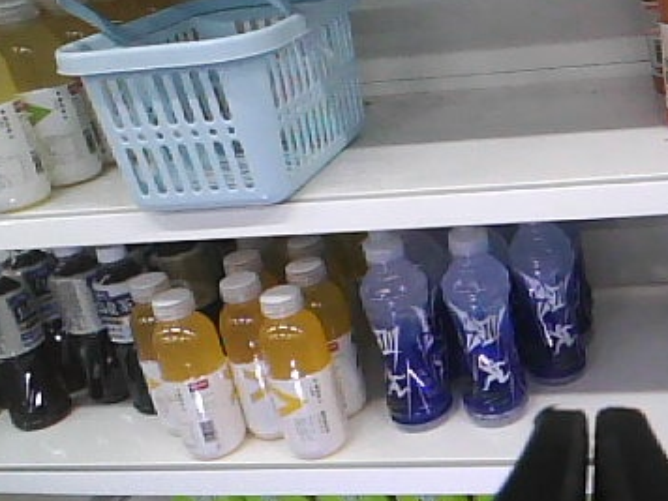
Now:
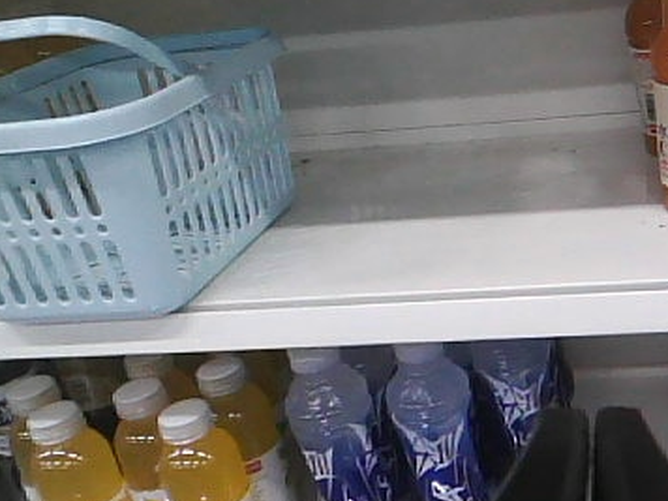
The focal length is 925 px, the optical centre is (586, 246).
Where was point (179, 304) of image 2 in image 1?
[285, 196]
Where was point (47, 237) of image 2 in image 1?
[188, 137]
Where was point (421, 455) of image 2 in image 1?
[470, 333]
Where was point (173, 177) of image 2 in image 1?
[283, 93]
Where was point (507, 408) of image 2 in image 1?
[539, 302]
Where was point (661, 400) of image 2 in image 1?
out of view
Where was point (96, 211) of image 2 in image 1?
[227, 116]
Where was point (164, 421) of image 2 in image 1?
[265, 299]
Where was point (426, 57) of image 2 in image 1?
[470, 14]
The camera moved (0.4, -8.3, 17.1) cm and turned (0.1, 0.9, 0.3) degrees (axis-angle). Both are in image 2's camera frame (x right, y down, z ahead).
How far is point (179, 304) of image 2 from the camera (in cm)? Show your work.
In image 1: (285, 196)
Lens distortion: small
Without the rotation = (285, 196) rotated by (-0.1, -0.9, -0.3) degrees = (269, 199)
Parallax in y = 199 - 304 = -105 px
Pixels from centre = 199 - 246 = -47 px
Depth = (focal length * move down - pixels from centre * move ahead) / parallax = (925 * (-8.3) - (-47) * 17.1) / (-105) = (-7677.5 - (-803.7)) / (-105) = -6873.8 / (-105) = 65.5 cm
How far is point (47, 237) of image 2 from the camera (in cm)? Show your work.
In image 1: (188, 137)
Lens distortion: too large to triangulate
Estimated depth: about 62.2 cm
